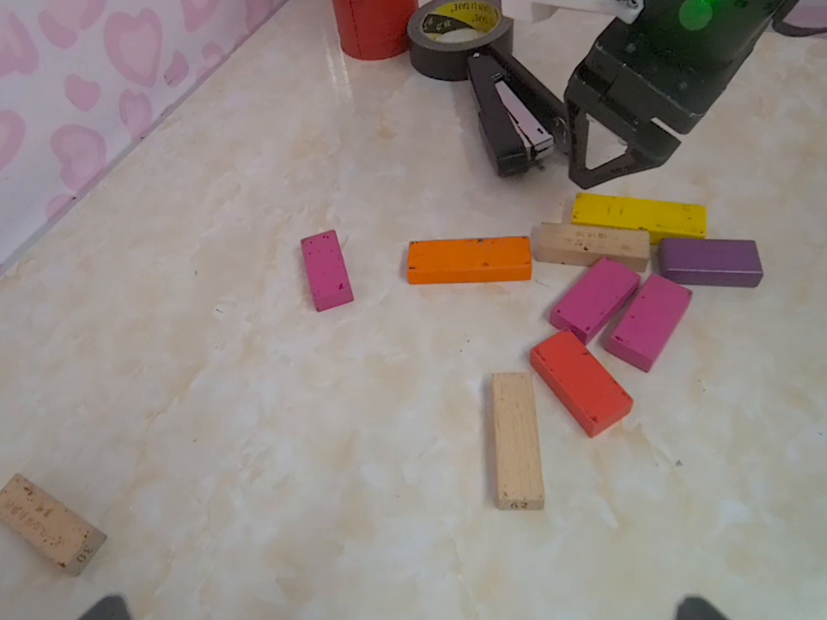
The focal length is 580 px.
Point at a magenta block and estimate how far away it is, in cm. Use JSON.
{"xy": [598, 295], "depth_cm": 37.9}
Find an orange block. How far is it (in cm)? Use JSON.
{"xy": [586, 389], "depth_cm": 34.1}
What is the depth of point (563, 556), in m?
0.303
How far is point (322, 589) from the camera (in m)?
0.310
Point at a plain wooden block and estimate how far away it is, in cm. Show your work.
Pixel: (518, 471)
Edge pixels: (514, 372), (520, 509)
Apparent size = √((520 − 514)² + (509 − 372)²) = 137 px
True size ≈ 7.5 cm
Depth = focal length × true size / apparent size = 580 × 7.5 / 137 = 31.8 cm
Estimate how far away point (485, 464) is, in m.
0.338
